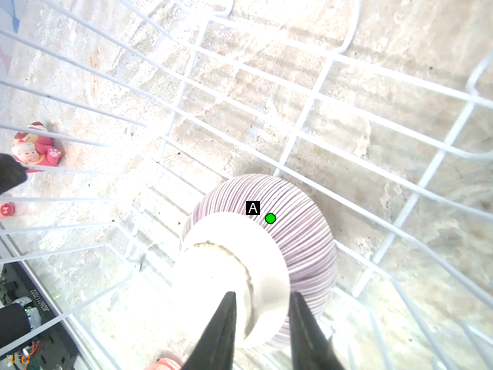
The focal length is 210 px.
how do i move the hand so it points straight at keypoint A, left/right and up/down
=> 1 centimeter to the right and 2 centimeters up, roughly.
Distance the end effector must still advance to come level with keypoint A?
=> 3 centimeters or so.
